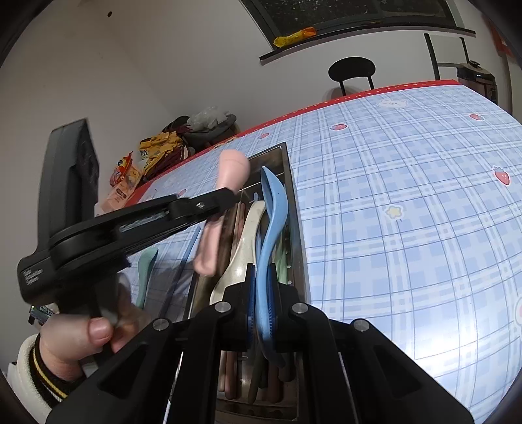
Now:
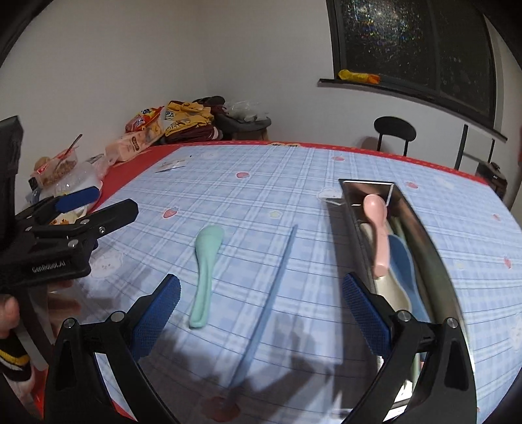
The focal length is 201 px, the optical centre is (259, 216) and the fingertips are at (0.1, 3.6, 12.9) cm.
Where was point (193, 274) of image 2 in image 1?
[139, 287]
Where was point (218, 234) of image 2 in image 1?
[149, 253]
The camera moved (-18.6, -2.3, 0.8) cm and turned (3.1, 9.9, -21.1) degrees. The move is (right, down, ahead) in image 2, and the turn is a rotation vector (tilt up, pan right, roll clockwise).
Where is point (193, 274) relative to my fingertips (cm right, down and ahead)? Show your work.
Same point in image 1: (139, 287)
Lens distortion: too large to triangulate
Estimated depth ≈ 21.3 cm
Right of the camera ≈ -7.5 cm
Down from the camera ≈ 6.5 cm
Offset = (right, down, depth) - fingertips = (-7.5, 6.5, 21.3) - (0.1, 3.6, 12.9) = (-7.6, 2.9, 8.4) cm
Would closing now pinch that exact spot? no
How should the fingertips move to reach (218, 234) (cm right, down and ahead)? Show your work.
Same point in image 1: (149, 253)
Lens distortion: too large to triangulate
Estimated depth ≈ 25.6 cm
Right of the camera = (x - centre x) · depth / focal length = (218 - 259) · 25.6 / 201 = -5.2 cm
Down from the camera = (y - centre y) · depth / focal length = (234 - 216) · 25.6 / 201 = 2.3 cm
Offset = (right, down, depth) - fingertips = (-5.2, 2.3, 25.6) - (0.1, 3.6, 12.9) = (-5.3, -1.3, 12.7) cm
Would closing now pinch that exact spot? no
